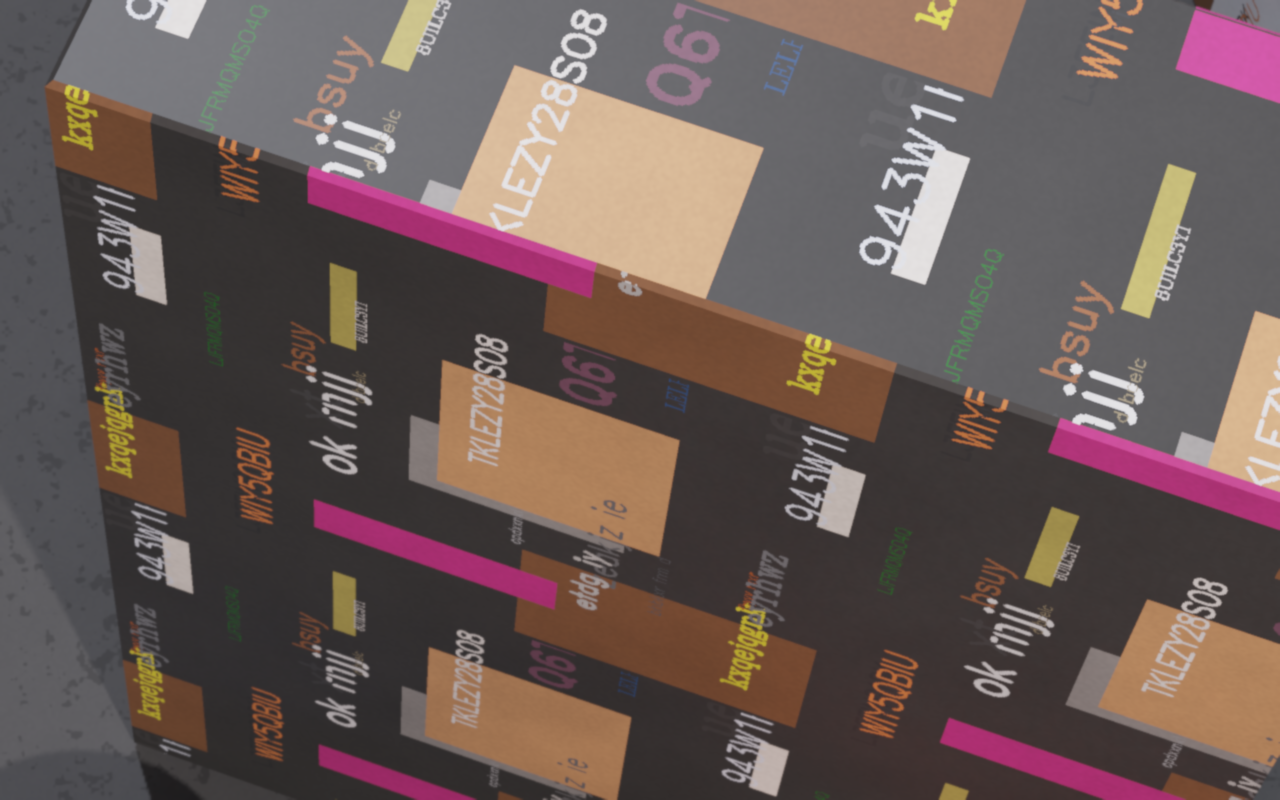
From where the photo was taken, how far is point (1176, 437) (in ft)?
1.390

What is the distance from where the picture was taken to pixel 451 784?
583 mm

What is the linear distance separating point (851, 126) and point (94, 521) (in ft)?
0.756

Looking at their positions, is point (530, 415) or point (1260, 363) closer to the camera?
point (1260, 363)

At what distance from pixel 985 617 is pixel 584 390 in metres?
0.059

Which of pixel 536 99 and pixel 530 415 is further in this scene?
pixel 530 415

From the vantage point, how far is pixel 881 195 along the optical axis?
1.426 ft

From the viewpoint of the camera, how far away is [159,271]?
465mm

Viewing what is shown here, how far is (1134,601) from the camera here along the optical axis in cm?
45.4

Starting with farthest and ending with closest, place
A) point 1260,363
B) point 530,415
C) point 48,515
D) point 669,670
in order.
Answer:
point 48,515 → point 669,670 → point 530,415 → point 1260,363

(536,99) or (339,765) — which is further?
(339,765)

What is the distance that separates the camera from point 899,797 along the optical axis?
20.83 inches

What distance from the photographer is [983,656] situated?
0.481 meters

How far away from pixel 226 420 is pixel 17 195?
0.574 ft

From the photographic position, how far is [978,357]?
1.399ft

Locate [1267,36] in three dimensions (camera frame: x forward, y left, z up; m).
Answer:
(0.448, -0.073, 0.042)

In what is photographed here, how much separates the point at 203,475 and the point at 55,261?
5.87 inches

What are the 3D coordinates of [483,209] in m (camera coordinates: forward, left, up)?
(0.430, 0.018, 0.021)

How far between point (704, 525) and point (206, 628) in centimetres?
11.3

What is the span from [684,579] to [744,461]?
0.126 feet

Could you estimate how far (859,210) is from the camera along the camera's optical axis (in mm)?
434

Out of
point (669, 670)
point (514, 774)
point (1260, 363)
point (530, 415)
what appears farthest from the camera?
point (514, 774)

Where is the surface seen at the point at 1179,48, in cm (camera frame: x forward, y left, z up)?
(44.6, -6.3, 4.1)
